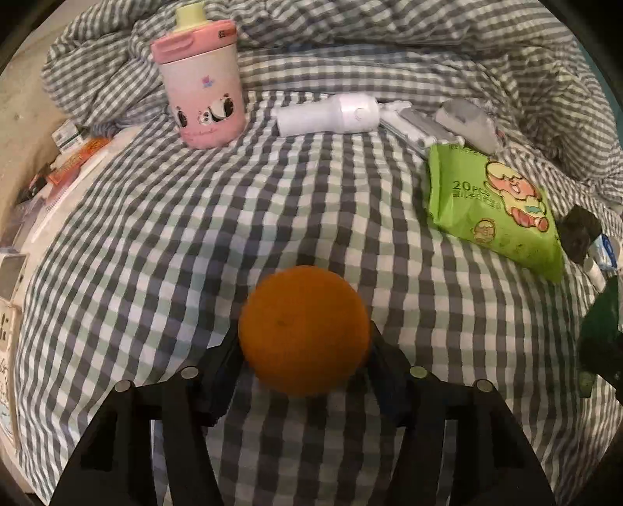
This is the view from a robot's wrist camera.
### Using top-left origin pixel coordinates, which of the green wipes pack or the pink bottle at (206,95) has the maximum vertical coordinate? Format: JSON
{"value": "the green wipes pack"}

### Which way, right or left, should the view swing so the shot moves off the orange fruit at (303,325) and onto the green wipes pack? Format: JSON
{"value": "right"}

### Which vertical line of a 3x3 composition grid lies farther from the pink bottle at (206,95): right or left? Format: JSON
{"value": "right"}

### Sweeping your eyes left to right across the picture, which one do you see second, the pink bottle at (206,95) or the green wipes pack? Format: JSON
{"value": "the green wipes pack"}

